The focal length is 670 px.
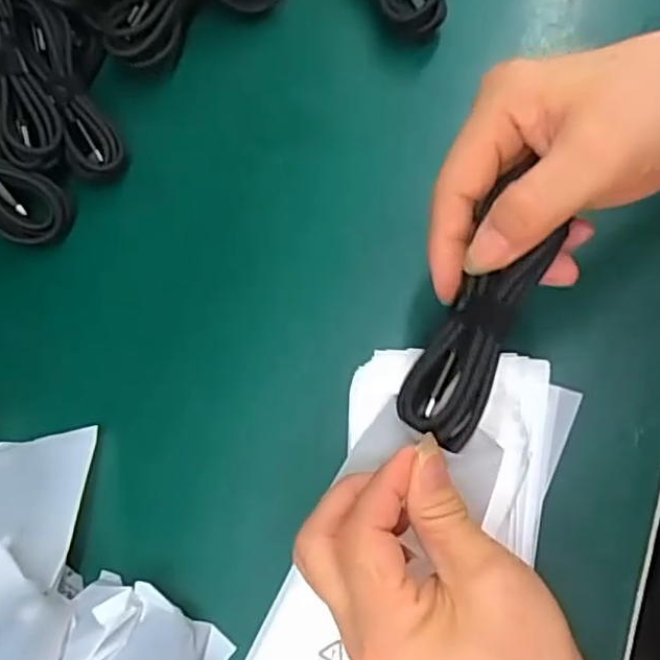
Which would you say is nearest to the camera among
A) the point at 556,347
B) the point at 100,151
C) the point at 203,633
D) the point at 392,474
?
the point at 392,474

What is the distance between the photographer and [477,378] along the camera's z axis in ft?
0.814

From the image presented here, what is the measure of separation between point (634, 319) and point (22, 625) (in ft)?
1.045

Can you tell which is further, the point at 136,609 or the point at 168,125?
the point at 168,125

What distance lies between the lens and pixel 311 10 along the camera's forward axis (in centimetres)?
42.1

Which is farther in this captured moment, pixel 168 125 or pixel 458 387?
pixel 168 125

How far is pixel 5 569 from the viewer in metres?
0.270

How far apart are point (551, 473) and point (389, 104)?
0.773 ft

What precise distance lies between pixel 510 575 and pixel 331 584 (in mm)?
62

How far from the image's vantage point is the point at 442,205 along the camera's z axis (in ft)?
0.855

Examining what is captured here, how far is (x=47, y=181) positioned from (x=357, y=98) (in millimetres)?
185

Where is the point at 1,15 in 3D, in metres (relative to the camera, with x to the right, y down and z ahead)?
(-0.172, -0.163, 0.360)

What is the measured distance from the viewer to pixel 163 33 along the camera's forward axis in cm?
39.5

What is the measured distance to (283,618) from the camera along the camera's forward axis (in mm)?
291

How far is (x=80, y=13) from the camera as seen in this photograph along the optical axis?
400 mm

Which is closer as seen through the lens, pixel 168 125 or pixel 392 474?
pixel 392 474

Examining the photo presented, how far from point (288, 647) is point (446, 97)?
316 mm

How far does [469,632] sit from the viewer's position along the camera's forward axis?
0.682 ft

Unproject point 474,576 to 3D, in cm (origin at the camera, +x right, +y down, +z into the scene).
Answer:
(4.8, 8.2, 21.7)

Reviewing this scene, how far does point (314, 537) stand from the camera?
0.238 metres

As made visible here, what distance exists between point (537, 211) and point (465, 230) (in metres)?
0.032

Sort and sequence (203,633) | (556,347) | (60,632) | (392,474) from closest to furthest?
1. (392,474)
2. (60,632)
3. (203,633)
4. (556,347)

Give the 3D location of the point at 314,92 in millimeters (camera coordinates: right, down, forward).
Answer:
(-10, -140, 416)
